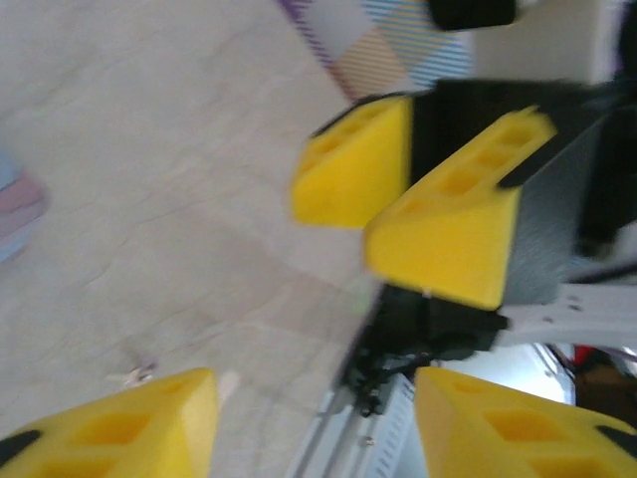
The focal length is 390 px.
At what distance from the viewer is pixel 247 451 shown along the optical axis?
332 mm

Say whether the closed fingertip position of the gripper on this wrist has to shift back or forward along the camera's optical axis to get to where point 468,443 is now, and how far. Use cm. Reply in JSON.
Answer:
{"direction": "back", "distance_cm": 2.9}

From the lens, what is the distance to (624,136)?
121 mm

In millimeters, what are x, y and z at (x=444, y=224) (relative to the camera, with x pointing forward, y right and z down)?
(99, 33, -4)

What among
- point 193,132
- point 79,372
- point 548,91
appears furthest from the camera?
point 193,132

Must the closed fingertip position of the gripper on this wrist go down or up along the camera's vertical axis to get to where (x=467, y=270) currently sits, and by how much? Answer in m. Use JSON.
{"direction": "up", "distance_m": 0.027}

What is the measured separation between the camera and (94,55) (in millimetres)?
349

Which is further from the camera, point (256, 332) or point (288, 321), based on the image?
point (288, 321)

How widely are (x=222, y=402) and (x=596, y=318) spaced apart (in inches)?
13.60

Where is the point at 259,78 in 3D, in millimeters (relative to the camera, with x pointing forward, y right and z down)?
(491, -68, -205)

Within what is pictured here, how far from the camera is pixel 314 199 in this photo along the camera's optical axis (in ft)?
0.463

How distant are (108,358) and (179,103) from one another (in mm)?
254

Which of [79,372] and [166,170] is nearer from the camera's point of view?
[79,372]

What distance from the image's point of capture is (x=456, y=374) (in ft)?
0.274

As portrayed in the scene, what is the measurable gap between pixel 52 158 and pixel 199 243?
133mm

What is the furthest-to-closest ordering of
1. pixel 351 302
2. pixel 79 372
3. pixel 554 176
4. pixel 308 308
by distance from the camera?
pixel 351 302, pixel 308 308, pixel 79 372, pixel 554 176

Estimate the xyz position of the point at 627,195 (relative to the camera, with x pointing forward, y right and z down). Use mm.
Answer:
(121, 98, -14)

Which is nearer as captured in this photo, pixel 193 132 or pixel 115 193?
pixel 115 193

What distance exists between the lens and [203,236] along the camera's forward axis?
0.368 metres

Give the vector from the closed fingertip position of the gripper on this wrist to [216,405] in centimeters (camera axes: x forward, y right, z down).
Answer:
(0.1, -2.4, 0.5)

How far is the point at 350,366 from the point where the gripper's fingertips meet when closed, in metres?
0.361

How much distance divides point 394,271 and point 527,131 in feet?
0.179

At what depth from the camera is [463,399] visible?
0.236ft

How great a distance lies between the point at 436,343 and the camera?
40.5cm

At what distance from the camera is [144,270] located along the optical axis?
1.056 feet

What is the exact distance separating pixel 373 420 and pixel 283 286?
18.7 centimetres

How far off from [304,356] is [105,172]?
254 mm
